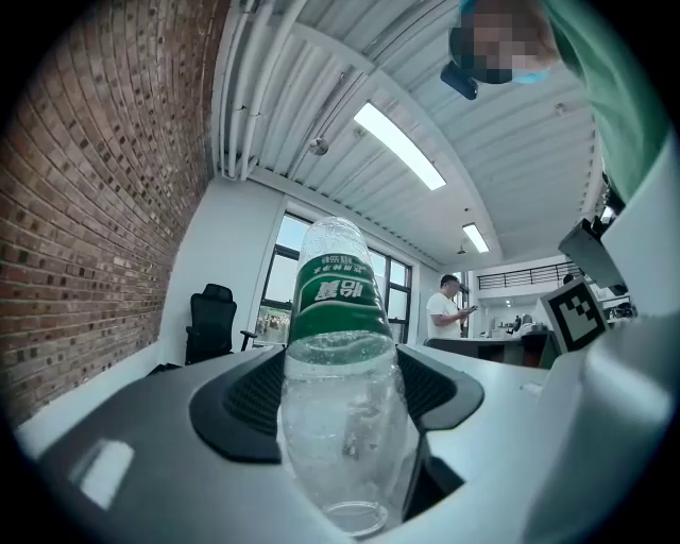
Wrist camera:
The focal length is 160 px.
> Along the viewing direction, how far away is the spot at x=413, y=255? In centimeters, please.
380.9 cm
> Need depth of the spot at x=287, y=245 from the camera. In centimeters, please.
249.1 cm
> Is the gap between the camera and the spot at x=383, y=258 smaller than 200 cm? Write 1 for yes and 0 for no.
0
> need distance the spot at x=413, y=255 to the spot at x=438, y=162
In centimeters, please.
258.5 cm
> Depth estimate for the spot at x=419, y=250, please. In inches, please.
155.3 in
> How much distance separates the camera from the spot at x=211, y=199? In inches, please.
65.6 in
